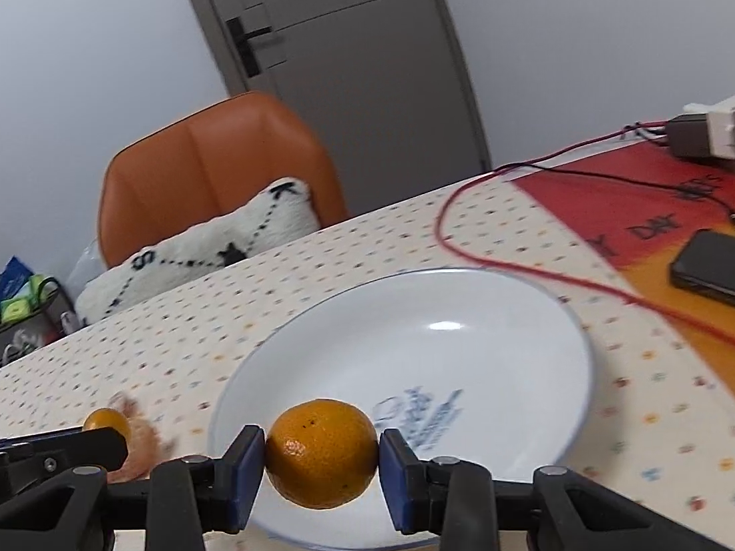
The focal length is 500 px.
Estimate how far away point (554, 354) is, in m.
0.238
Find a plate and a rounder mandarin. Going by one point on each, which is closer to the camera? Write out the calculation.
Plate: pixel (444, 306), depth ≈ 31.5 cm
Rounder mandarin: pixel (322, 453), depth ≈ 12.3 cm
Depths: 12.3 < 31.5
Closer: rounder mandarin
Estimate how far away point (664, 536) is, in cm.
5.7
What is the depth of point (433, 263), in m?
0.415
